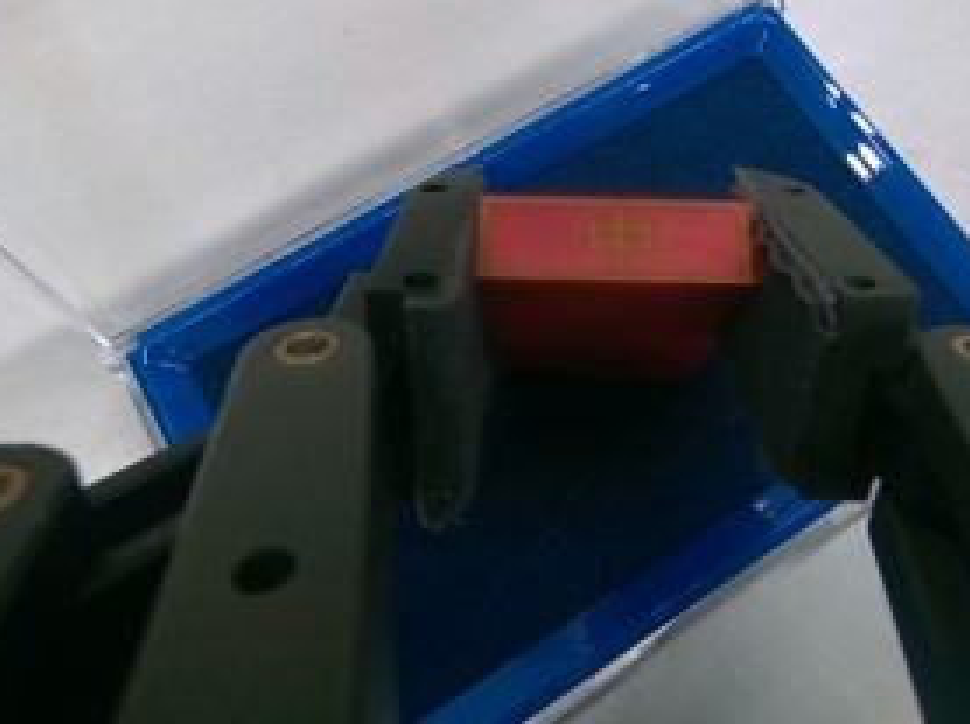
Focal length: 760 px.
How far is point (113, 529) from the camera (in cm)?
6.8
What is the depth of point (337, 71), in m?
0.161
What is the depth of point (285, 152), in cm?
15.5
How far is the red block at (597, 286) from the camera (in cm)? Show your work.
True size ≈ 3.1 cm
Opposite edges: (480, 284), (753, 290)
Size in the image = √((753 − 480)² + (290 − 284)²) = 273 px
Depth = focal length × true size ÷ size in the image = 760 × 3.1 ÷ 273 = 8.6 cm
